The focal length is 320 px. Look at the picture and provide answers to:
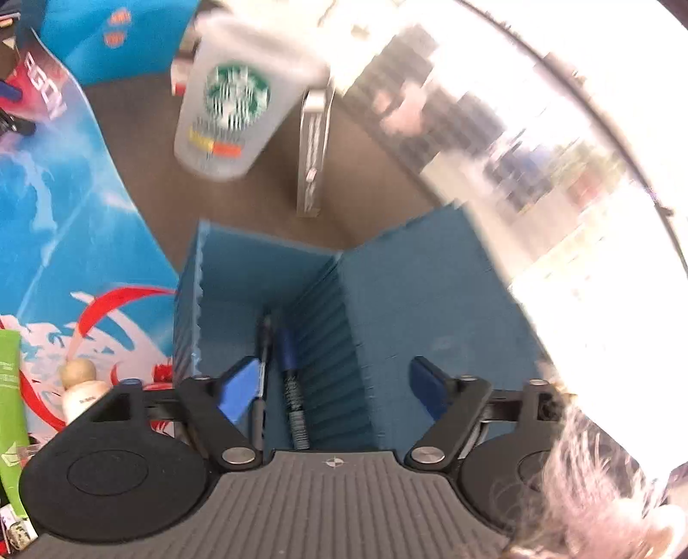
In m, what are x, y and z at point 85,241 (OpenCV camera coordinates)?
(-0.221, -0.040, 0.225)

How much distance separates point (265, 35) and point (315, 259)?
27.6 cm

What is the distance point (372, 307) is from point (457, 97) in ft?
0.89

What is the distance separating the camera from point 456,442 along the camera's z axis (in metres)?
0.06

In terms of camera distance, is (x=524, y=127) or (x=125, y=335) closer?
(x=125, y=335)

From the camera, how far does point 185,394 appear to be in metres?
0.08

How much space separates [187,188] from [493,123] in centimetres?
35.2

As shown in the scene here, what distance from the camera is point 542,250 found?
300mm

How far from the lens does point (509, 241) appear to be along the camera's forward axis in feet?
1.06

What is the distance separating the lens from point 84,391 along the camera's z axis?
145 millimetres

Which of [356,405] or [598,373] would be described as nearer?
[356,405]

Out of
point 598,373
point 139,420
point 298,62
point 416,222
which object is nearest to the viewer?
point 139,420

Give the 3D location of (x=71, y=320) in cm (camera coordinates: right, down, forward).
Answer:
(-20.2, 2.8, 18.9)

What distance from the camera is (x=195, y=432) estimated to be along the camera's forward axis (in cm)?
6.3

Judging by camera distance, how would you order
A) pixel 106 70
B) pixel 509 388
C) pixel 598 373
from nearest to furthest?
pixel 509 388, pixel 598 373, pixel 106 70

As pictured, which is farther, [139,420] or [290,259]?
[290,259]

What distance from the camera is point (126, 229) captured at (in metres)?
0.26

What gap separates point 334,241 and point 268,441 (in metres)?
0.26

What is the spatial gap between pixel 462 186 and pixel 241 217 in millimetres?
256

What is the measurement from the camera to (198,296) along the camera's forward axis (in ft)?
0.55

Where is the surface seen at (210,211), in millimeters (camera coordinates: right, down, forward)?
(-133, -81, 330)

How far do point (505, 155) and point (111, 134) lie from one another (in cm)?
47.0

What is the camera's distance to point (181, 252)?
28.4cm
